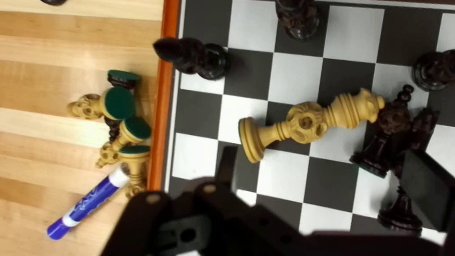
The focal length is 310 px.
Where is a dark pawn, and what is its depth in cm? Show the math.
Position in the image: (443, 69)
Edges: (442, 53), (446, 85)
Size in the image = √((446 − 442)² + (85 − 53)²) = 32 px
Physical size ≈ 2.0 cm
Depth = focal length × physical size ÷ size in the image = 310 × 2.0 ÷ 32 = 19.4 cm
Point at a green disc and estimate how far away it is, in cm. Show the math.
Position in the image: (120, 106)
Edges: (117, 86), (122, 119)
Size in the image = √((122 − 117)² + (119 − 86)²) = 33 px
Physical size ≈ 2.9 cm
Depth = focal length × physical size ÷ size in the image = 310 × 2.9 ÷ 33 = 27.2 cm
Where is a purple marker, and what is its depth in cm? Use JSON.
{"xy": [116, 179], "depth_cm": 29.5}
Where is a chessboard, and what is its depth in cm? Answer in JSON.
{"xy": [381, 29], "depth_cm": 23.2}
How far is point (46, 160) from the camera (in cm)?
33.6
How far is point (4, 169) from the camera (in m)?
0.35
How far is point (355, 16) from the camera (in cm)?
23.6
